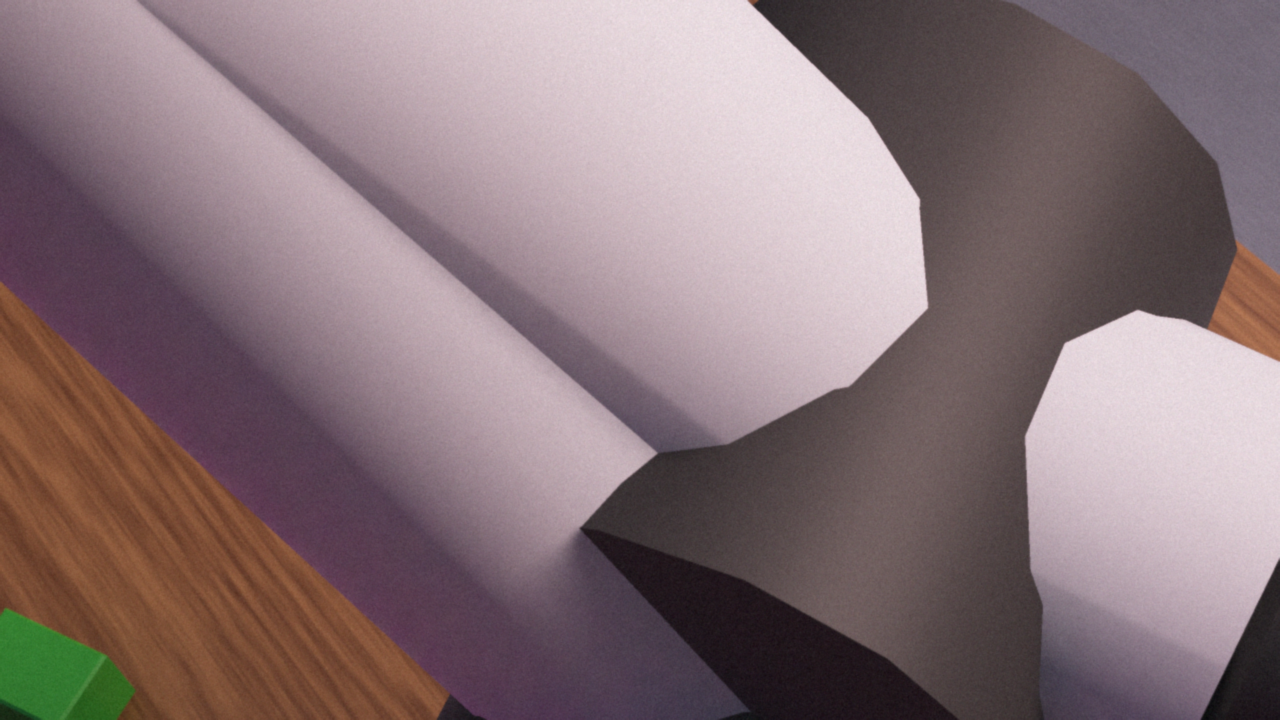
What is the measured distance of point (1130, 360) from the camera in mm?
313

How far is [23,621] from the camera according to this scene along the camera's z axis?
1.915 feet

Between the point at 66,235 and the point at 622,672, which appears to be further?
the point at 622,672

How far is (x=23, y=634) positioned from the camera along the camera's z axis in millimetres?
582

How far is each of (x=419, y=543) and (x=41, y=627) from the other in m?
0.32

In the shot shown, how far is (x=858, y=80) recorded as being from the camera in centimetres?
32.7

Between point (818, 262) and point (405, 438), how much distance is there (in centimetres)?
6.1

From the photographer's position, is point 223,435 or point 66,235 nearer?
point 66,235

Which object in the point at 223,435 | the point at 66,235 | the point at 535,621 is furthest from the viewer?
the point at 535,621

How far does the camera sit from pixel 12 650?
579mm

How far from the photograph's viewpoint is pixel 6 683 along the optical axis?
0.57m

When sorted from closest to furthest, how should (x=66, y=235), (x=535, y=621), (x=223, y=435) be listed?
1. (x=66, y=235)
2. (x=223, y=435)
3. (x=535, y=621)

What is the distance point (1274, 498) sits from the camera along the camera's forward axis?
300mm

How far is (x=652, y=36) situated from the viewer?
0.890 ft

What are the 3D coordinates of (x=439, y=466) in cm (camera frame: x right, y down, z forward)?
(-2.6, 1.4, 28.2)

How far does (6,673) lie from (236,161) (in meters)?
0.37

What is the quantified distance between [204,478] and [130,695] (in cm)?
7.0

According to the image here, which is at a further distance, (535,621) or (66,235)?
(535,621)

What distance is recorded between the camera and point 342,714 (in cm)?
58.2

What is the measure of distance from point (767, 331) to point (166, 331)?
7.9cm

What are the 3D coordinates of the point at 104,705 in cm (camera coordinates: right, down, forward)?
(-14.5, 9.3, 58.2)

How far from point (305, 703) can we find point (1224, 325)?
0.28 m

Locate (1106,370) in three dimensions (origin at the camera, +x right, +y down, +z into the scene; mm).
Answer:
(67, 2, 311)
